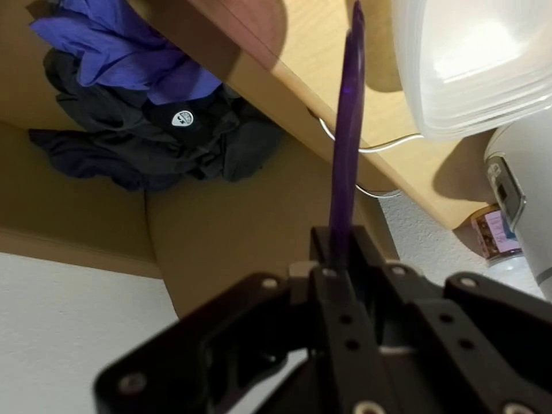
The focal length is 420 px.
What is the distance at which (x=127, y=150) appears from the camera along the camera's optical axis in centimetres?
79.0

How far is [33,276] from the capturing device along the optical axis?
791mm

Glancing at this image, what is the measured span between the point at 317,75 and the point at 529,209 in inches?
11.91

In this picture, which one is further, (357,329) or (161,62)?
(161,62)

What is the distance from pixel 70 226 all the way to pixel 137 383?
0.858 metres

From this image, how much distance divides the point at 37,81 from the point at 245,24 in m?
0.542

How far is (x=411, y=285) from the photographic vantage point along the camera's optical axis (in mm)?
123

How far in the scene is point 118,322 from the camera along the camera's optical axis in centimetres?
91.8

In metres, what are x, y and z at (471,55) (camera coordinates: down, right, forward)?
(-0.141, 0.181, 0.400)

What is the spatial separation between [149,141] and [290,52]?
46.5cm

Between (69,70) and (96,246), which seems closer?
(69,70)

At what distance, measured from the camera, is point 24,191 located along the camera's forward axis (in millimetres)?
789

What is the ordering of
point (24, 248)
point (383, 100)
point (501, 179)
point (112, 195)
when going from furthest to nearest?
point (112, 195) > point (24, 248) > point (501, 179) > point (383, 100)

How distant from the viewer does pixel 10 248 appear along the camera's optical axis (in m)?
0.784

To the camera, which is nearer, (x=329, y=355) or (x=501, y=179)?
(x=329, y=355)

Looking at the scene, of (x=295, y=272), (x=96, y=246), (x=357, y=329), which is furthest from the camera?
(x=96, y=246)

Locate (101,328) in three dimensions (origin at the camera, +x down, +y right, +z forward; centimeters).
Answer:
(25.7, -36.9, 87.9)

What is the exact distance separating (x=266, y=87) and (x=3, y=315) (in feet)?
2.056

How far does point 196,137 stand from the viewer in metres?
0.738

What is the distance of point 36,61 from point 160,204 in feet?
1.410

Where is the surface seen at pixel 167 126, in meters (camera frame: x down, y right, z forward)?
(-0.134, -0.182, 0.700)

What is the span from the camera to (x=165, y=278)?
0.983 meters

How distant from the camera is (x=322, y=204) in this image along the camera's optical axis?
2.882 feet
